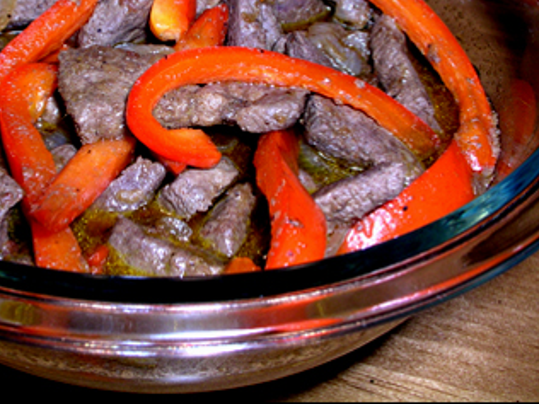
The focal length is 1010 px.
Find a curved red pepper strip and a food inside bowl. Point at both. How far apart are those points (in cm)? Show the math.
Curved red pepper strip: at (260, 74), depth: about 25.7 cm
Food inside bowl: at (132, 89), depth: about 25.3 cm
Offset in the image plane: about 3.3 cm
Depth offset = 25.7 - 25.3 = 0.4 cm
Distance = sqrt(offset in the image plane^2 + depth offset^2) = sqrt(3.3^2 + 0.4^2) = 3.3 cm
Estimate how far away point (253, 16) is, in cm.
27.6
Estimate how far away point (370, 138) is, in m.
0.256
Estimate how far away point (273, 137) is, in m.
0.255
